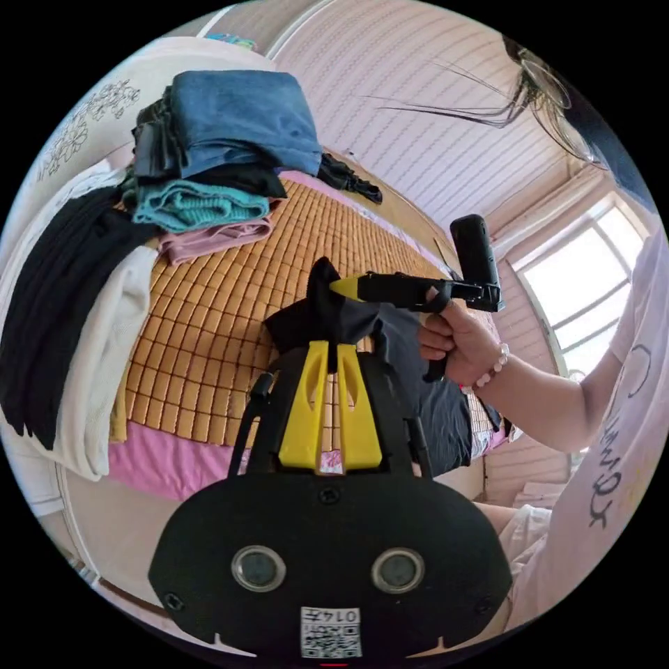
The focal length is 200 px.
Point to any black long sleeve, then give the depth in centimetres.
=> x=426, y=396, 49.3 centimeters
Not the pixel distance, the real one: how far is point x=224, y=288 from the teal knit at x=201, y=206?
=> 15.4 centimeters
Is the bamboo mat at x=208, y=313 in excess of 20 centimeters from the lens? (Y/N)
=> Y
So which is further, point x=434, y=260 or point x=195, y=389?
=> point x=434, y=260
